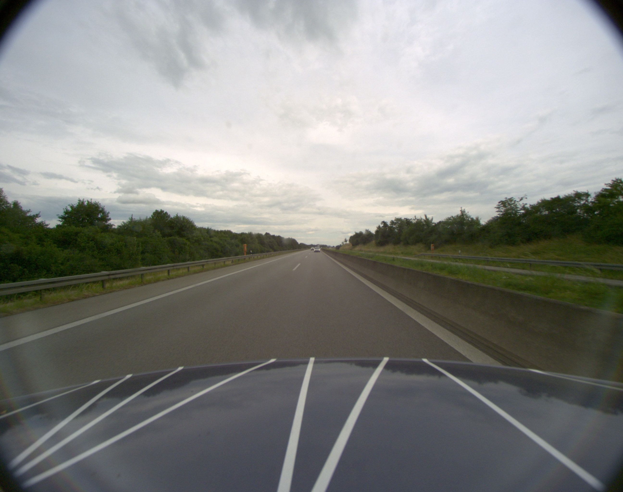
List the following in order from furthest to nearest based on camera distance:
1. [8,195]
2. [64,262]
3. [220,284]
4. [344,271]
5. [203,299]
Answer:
[8,195] > [64,262] > [344,271] > [220,284] > [203,299]

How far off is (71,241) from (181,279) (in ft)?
85.9

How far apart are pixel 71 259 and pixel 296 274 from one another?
2601 centimetres

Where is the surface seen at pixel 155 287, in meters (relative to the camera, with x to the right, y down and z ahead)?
(-7.09, 1.77, 9.85)

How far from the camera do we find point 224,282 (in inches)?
430

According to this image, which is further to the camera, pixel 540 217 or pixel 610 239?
pixel 540 217

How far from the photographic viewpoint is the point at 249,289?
890 cm

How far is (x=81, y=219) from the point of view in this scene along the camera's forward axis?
36310 millimetres

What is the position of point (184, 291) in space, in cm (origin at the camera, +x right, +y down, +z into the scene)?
(-518, 172, 886)

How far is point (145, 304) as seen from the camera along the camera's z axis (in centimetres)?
681

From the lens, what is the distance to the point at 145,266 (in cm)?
3347

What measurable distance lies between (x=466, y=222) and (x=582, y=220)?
14.3 metres

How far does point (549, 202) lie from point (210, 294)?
31.6 metres

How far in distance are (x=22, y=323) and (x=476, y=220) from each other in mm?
41709

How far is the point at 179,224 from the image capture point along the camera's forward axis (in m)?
52.9

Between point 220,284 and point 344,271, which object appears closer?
point 220,284

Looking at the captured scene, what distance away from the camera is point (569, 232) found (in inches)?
794

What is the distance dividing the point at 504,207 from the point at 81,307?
35.9 m

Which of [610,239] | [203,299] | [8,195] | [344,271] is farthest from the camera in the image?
[8,195]

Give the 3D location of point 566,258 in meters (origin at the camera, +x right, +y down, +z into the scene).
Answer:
(20.47, 0.81, 17.65)

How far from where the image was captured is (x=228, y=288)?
9.13 m

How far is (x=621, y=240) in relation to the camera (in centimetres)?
1573

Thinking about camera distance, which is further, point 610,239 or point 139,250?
point 139,250
